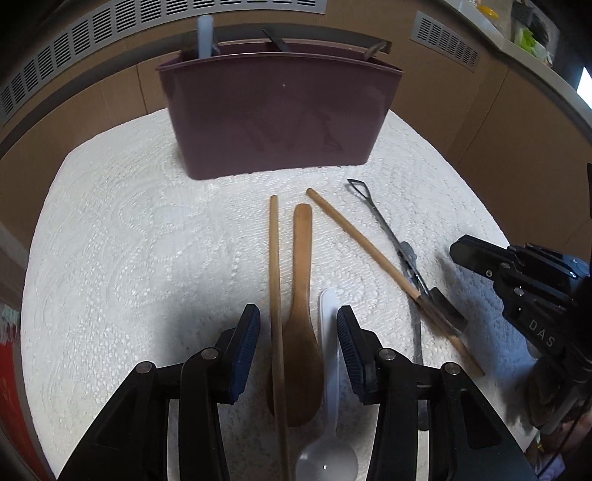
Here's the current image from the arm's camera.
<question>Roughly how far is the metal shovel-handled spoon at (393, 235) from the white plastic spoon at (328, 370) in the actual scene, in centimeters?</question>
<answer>It's about 11.2 centimeters.</answer>
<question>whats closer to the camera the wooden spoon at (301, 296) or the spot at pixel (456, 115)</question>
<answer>The nearer one is the wooden spoon at (301, 296).</answer>
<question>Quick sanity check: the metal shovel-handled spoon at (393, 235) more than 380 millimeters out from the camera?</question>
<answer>nope</answer>
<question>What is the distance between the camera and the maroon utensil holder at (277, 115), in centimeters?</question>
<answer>Approximately 14.5 centimeters.</answer>
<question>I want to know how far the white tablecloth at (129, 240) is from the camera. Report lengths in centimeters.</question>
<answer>I'd estimate 14.2 centimeters.</answer>
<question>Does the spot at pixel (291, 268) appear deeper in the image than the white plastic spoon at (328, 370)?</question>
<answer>yep</answer>
